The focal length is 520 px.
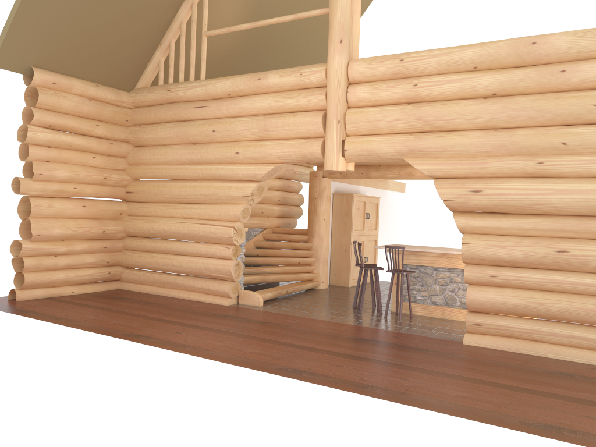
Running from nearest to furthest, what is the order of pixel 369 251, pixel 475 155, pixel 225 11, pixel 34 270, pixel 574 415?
pixel 574 415 → pixel 475 155 → pixel 34 270 → pixel 225 11 → pixel 369 251

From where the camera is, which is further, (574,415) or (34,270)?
(34,270)

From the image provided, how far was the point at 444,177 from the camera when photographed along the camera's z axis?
26.3ft

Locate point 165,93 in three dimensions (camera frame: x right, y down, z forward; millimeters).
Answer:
(-2824, -2750, 10961)

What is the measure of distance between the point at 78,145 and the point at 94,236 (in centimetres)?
191

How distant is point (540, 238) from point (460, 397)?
10.0 ft

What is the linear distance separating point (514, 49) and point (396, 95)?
6.03ft

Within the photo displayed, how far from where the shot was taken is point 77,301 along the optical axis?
979 cm

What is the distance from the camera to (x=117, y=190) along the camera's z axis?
11422 millimetres

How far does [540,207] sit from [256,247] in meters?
7.22

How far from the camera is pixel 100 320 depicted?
8223 mm

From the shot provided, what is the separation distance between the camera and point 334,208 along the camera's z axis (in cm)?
1351

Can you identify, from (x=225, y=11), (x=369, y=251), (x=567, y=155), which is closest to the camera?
(x=567, y=155)

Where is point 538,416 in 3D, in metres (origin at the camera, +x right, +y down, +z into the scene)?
(2.27, 1.82, 4.87)

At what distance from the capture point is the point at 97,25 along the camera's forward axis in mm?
9907

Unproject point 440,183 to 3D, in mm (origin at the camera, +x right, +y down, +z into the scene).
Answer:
(2183, -609, 7884)

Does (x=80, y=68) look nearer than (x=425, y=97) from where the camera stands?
No

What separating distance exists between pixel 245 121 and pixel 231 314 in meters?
3.60

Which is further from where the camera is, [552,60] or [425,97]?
[425,97]

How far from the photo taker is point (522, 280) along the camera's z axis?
287 inches

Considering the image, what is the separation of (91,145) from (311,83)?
4794 millimetres

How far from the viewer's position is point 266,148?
957cm

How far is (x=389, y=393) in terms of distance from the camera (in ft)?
17.6
